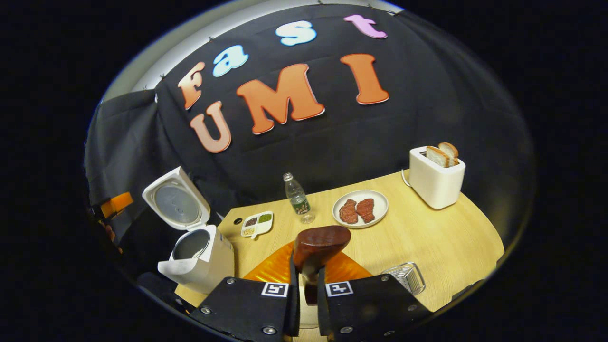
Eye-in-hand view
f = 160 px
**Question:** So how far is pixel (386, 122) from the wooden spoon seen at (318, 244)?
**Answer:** about 718 millimetres

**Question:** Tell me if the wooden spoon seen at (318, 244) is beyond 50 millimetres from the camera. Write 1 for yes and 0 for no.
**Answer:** 1

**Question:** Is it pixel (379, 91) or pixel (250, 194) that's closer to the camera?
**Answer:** pixel (379, 91)

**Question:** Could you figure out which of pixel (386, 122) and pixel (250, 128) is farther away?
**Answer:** pixel (250, 128)

